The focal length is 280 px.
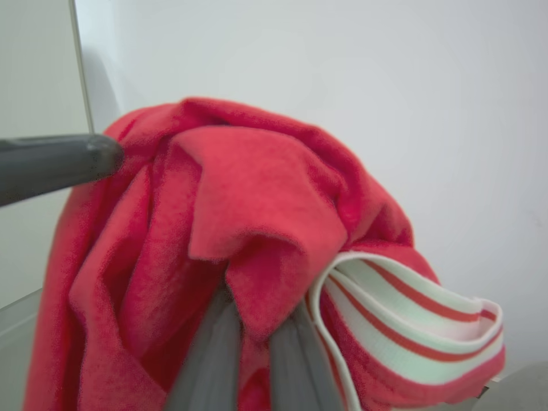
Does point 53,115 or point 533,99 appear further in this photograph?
point 53,115

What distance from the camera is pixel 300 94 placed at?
24.35 inches

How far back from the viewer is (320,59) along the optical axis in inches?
22.74

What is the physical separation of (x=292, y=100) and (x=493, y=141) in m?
0.380

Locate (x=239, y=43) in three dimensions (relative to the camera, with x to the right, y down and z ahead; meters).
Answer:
(-0.080, -0.371, 0.659)

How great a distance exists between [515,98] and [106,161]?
0.579 metres

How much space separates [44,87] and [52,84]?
21 millimetres

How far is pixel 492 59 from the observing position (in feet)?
1.457

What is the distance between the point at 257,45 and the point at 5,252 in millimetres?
754

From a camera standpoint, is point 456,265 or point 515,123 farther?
point 456,265

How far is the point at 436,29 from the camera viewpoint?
0.470m

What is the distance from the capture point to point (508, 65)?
435 millimetres

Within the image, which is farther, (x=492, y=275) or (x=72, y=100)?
(x=72, y=100)

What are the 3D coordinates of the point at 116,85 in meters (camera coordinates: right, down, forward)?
(-0.501, -0.382, 0.882)

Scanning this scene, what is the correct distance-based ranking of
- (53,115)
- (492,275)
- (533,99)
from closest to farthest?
(533,99) → (492,275) → (53,115)

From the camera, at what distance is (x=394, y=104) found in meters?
0.533

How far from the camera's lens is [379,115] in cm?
55.1

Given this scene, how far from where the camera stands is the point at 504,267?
50.7 cm

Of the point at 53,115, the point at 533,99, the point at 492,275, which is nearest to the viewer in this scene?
the point at 533,99

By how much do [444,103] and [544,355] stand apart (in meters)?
0.514

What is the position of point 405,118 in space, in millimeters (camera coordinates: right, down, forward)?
(238, -158, 530)

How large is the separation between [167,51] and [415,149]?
0.685m

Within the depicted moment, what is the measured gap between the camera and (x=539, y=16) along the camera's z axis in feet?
1.318
